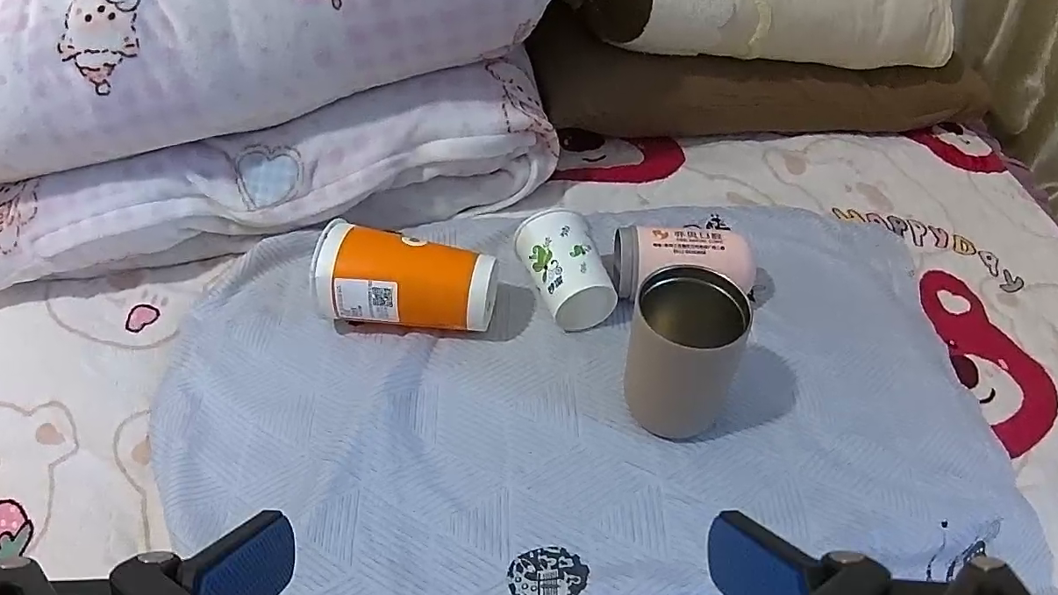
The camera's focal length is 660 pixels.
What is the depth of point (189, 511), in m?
0.437
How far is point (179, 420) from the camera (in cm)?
48.9
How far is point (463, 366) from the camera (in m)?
0.515
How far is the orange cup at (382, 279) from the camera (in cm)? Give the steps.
Real span: about 14.5 cm
Edge pixels: (312, 263), (493, 306)
Span in pixels = sqrt((493 - 312)^2 + (306 - 263)^2) = 186 px
Depth = focal length * real span / span in pixels = 660 * 14.5 / 186 = 51.5 cm
